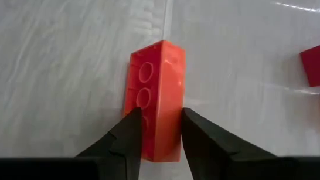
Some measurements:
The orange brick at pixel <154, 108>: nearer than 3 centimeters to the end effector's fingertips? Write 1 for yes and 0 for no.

1

